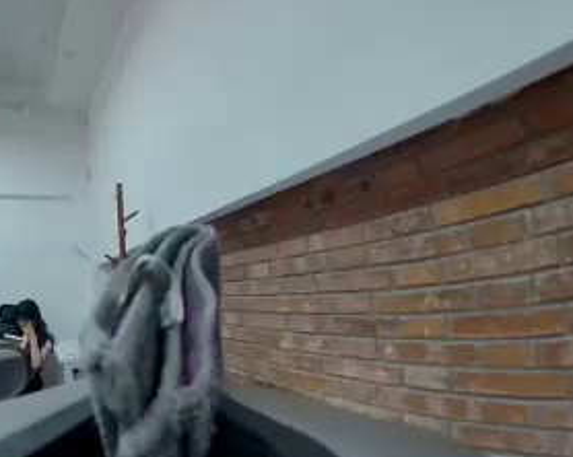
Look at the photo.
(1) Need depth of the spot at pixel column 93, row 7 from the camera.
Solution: 1.617 m.
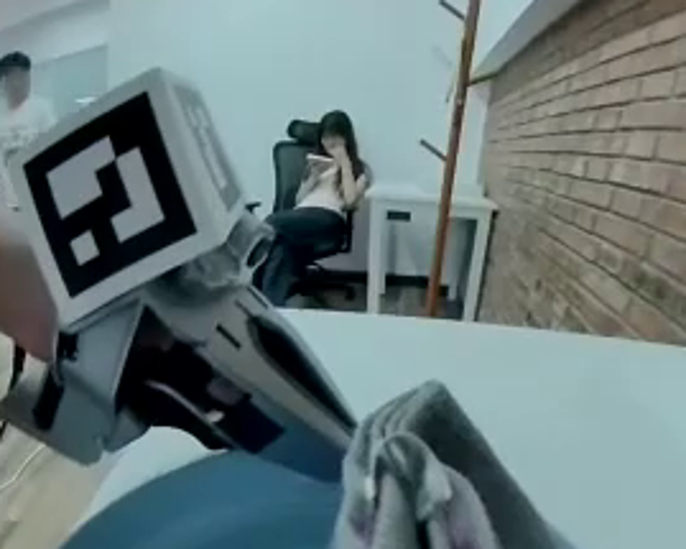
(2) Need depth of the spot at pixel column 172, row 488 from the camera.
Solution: 0.169 m.
